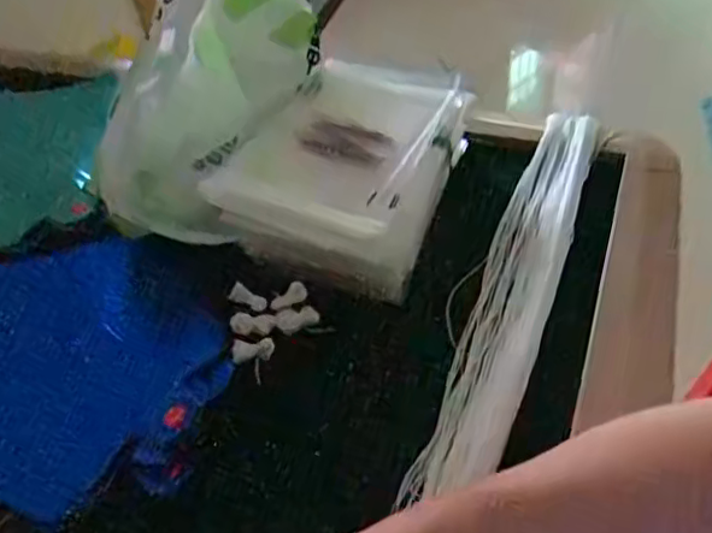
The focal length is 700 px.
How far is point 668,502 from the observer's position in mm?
366

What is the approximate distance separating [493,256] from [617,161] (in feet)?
0.527

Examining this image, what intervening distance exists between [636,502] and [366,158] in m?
0.310

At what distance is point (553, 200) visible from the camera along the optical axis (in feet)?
2.005

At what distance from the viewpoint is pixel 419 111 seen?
624 mm

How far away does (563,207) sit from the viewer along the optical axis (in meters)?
0.607

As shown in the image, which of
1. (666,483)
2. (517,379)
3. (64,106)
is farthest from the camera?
(64,106)

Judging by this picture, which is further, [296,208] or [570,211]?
[570,211]

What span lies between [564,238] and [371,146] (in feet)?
0.592

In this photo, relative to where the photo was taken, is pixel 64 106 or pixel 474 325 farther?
pixel 64 106

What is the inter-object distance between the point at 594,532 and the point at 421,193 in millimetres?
271

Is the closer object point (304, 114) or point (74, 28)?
point (304, 114)

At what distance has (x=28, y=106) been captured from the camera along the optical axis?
719 millimetres

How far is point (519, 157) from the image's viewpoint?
25.09 inches

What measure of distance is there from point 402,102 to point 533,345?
248 millimetres

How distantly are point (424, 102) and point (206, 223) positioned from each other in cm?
22.0

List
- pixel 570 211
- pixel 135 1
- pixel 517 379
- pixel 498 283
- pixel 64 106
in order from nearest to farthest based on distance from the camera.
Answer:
pixel 517 379
pixel 498 283
pixel 570 211
pixel 64 106
pixel 135 1

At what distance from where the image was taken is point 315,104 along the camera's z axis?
59.8cm

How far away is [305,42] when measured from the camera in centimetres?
61.6

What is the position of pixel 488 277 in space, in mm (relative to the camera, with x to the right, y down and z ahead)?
(102, 8, 546)

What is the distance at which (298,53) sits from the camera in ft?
2.036

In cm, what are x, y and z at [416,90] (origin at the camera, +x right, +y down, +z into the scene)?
(5.3, -15.6, 62.1)

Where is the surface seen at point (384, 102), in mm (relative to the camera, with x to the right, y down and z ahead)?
(26, -147, 625)
